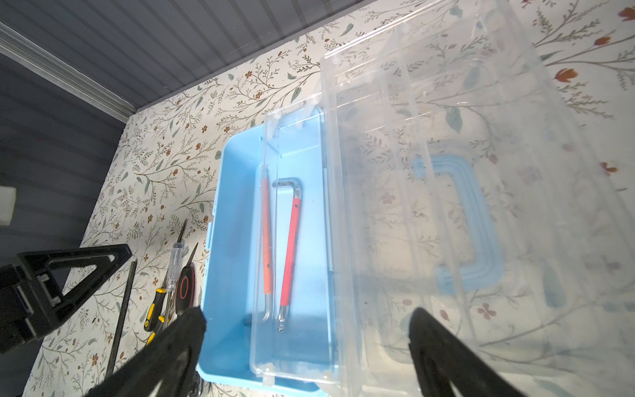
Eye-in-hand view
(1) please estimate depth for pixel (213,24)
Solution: 19.0 inches or so.
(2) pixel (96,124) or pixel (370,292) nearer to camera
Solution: The closer one is pixel (370,292).
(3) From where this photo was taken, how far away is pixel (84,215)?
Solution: Around 24.9 inches.
